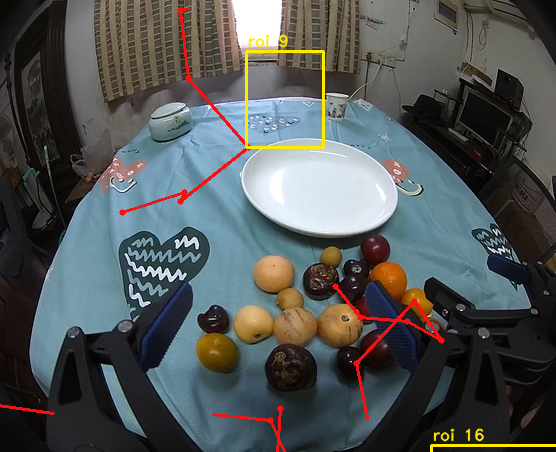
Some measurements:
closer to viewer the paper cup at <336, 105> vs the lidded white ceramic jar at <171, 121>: the lidded white ceramic jar
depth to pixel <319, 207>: 31.9 cm
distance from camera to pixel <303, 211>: 31.3 cm
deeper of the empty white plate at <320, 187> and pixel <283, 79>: pixel <283, 79>
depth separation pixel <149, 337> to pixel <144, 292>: 15.8 cm
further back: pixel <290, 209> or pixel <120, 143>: pixel <120, 143>
